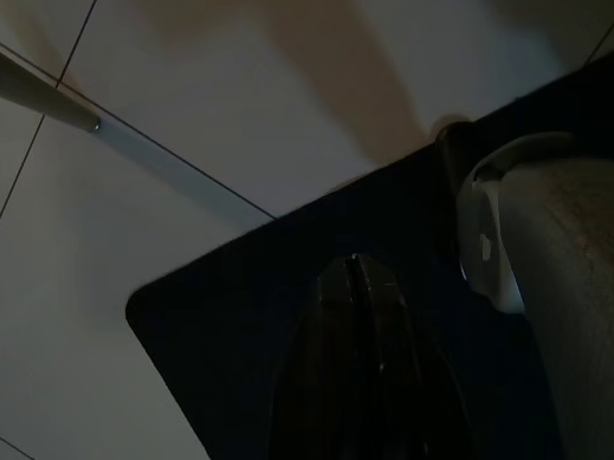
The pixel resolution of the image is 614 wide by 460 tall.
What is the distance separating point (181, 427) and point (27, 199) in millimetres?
382

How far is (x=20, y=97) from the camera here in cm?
45.1

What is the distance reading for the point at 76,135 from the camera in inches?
25.06

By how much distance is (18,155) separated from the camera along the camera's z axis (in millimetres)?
653

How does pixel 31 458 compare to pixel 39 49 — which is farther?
pixel 31 458

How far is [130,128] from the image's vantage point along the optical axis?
0.625 metres

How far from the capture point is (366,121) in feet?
1.912

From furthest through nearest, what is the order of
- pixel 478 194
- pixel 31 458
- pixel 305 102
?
pixel 31 458 > pixel 305 102 > pixel 478 194

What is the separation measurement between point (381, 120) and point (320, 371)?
0.537 meters

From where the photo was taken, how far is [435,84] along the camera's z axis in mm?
562

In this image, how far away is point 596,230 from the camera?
0.421 ft

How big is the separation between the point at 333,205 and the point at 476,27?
26.7cm

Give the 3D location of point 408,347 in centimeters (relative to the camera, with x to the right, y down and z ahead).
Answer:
(1.6, 1.8, 7.4)

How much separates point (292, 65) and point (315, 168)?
12.7 centimetres

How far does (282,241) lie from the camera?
0.627 meters

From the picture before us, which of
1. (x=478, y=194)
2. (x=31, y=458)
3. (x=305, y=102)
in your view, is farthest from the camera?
(x=31, y=458)

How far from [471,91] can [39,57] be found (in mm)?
542

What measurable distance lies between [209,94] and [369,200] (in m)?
0.239

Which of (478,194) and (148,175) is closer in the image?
(478,194)

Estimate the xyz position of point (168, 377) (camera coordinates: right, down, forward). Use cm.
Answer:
(-19.2, 20.6, 68.6)

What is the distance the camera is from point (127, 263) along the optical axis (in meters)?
0.665

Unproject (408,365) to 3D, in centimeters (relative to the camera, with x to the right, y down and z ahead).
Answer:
(1.5, 2.0, 7.1)
